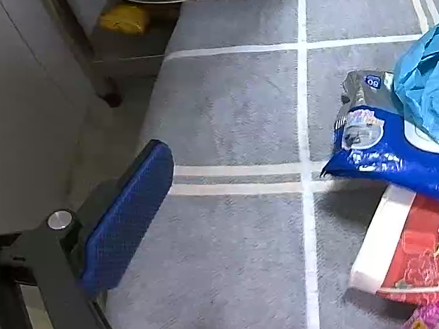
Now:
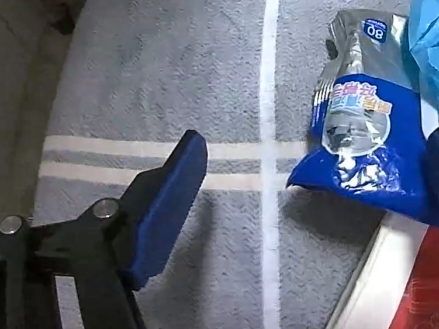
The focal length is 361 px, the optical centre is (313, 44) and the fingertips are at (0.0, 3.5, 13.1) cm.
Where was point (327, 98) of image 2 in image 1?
[343, 124]
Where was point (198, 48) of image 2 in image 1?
[252, 104]
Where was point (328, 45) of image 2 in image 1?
[342, 97]
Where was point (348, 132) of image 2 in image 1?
[356, 136]
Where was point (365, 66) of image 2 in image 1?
[367, 101]
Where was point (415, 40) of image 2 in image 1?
[397, 83]
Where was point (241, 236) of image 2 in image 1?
[289, 222]
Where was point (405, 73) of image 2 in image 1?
[393, 106]
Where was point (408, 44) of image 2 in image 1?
[394, 88]
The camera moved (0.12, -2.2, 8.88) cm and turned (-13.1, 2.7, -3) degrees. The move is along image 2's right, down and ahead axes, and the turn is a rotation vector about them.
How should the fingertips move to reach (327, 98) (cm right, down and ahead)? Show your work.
In image 1: (343, 124)
Lens distortion: small
Corrected for the turn = (343, 124) rotated by (13.1, -2.7, 3) degrees = (323, 41)
Disparity in y = 41 - 98 = -57 px
Pixels from centre = 41 - 44 = -3 px
Depth = (focal length · move down - pixels from centre · move ahead) / disparity = (361 · (-2.2) - (-3) · 8.88) / (-57) = (-794.2 - (-26.64)) / (-57) = -767.56 / (-57) = 13.5 cm
Right of the camera = (x - centre x) · depth / focal length = (327 - 313) · 13.5 / 361 = 0.5 cm
Down from the camera = (y - centre y) · depth / focal length = (98 - 44) · 13.5 / 361 = 2.0 cm
From the fingertips = (right, down, depth) - fingertips = (0.5, 2.0, 13.5) - (0.0, 3.5, 13.1) = (0.5, -1.5, 0.4) cm
Between the fingers? maybe
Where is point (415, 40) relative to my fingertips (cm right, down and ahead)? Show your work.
In image 1: (397, 83)
Lens distortion: small
Corrected for the turn = (397, 83) rotated by (13.1, -2.7, 3) degrees = (379, 4)
Disparity in x = 379 - 415 = -36 px
Pixels from centre = 379 - 313 = 66 px
Depth = (focal length · move right - pixels from centre · move ahead) / disparity = (361 · 0.12 - 66 · 8.88) / (-36) = (43.32 - 586.08) / (-36) = -542.76 / (-36) = 15.1 cm
Right of the camera = (x - centre x) · depth / focal length = (415 - 313) · 15.1 / 361 = 4.3 cm
Down from the camera = (y - centre y) · depth / focal length = (40 - 44) · 15.1 / 361 = -0.2 cm
From the fingertips = (right, down, depth) - fingertips = (4.3, -0.2, 15.1) - (0.0, 3.5, 13.1) = (4.3, -3.7, 2.0) cm
Between the fingers? no
